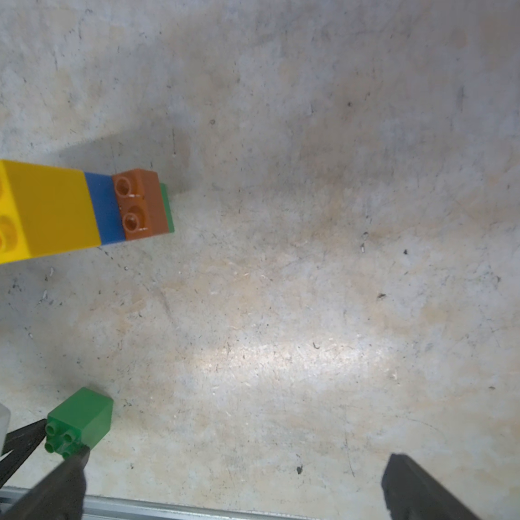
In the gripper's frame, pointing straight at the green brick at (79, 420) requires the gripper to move down.
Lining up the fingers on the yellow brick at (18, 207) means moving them 7.9cm left and 6.3cm up.
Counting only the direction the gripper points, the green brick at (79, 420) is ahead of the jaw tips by 10.5cm.
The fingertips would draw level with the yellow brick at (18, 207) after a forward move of 4.5cm.
